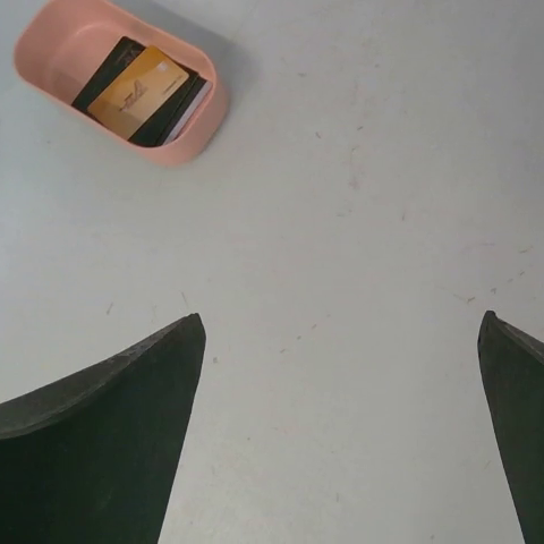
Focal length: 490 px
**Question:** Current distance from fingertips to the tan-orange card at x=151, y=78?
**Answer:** about 0.395 metres

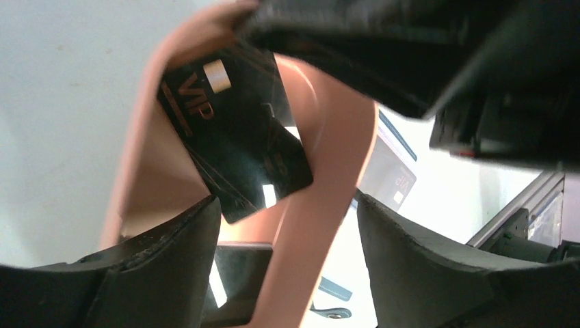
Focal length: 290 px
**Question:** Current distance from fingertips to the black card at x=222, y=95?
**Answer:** about 0.060 metres

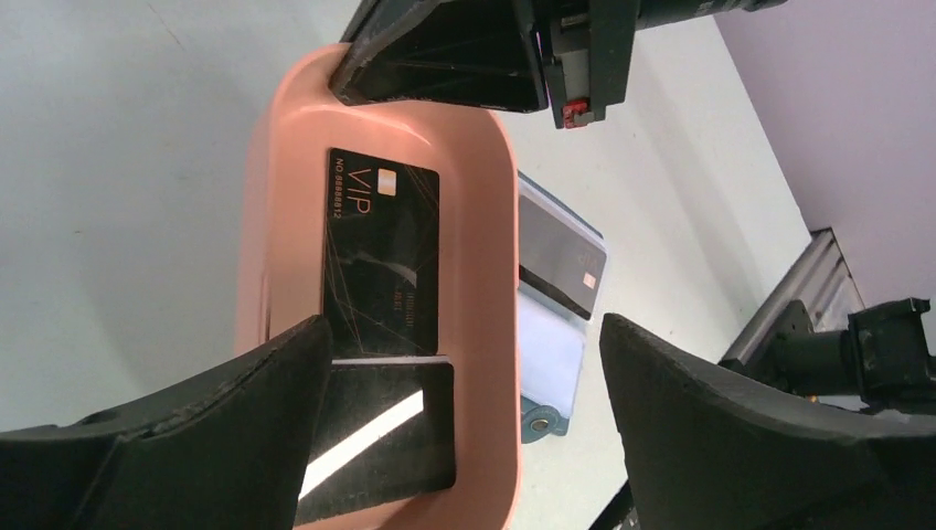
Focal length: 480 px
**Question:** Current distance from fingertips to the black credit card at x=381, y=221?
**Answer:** about 0.073 metres

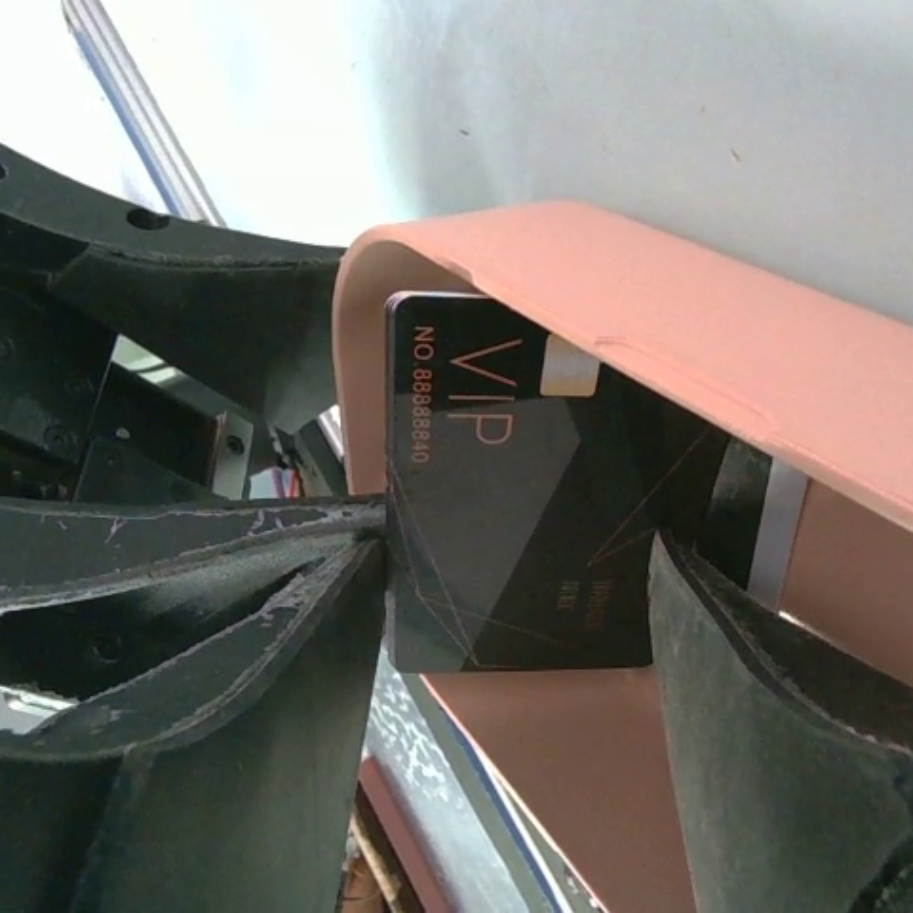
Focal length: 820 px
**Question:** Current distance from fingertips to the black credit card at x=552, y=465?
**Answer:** about 0.022 metres

